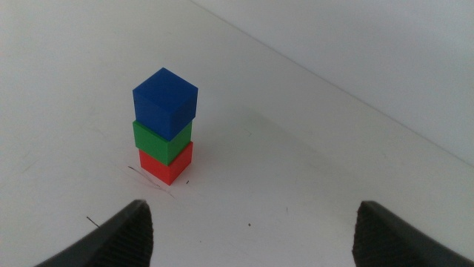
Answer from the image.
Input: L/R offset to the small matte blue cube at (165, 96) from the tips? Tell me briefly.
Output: My estimate is 8.4 centimetres to the left.
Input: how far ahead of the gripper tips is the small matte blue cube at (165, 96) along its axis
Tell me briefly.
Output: Approx. 24.8 centimetres.
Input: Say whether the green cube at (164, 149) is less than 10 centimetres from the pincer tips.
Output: No.
